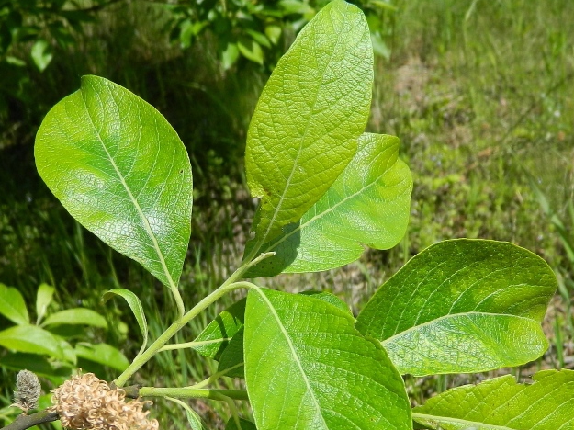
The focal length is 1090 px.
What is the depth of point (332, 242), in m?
0.334
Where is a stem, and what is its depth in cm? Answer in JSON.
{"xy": [188, 318], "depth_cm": 31.3}
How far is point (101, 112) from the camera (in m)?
0.329
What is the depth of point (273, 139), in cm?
30.3
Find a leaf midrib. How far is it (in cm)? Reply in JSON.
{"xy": [132, 199], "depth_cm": 33.0}
